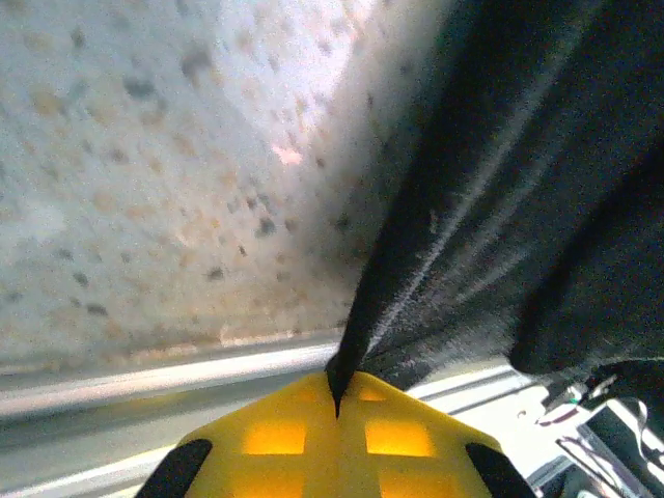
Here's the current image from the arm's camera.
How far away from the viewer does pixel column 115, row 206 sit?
58 millimeters.

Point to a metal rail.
column 156, row 374

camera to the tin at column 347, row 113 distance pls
Not in frame.

